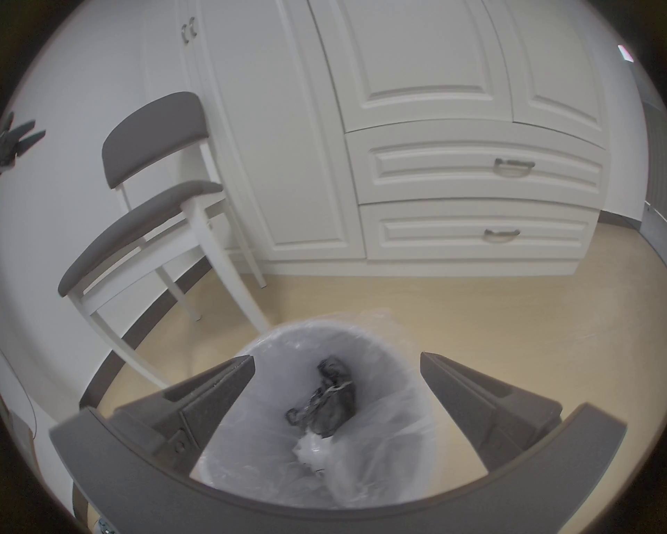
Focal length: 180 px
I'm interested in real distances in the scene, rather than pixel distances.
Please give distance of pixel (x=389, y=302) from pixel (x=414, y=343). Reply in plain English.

Straight-line distance, pixel (x=389, y=302) to pixel (x=414, y=343): 150 millimeters.

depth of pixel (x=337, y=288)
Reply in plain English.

The camera sees pixel (x=337, y=288) at a depth of 622 millimeters.

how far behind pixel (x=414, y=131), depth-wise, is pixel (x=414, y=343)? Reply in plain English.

The offset in depth of pixel (x=414, y=343) relative to pixel (x=414, y=131) is 75 millimeters.

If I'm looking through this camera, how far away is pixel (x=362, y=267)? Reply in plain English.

The camera is separated from pixel (x=362, y=267) by 609 millimeters.

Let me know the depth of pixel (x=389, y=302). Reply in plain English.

From the viewpoint of this photo, pixel (x=389, y=302) is 515 millimeters away.

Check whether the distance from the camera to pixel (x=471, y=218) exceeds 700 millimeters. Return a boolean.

False

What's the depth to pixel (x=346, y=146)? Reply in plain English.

In this image, the depth of pixel (x=346, y=146) is roughly 385 millimeters.

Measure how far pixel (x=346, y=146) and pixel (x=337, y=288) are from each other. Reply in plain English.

The distance separating pixel (x=346, y=146) and pixel (x=337, y=288) is roughly 433 millimeters.

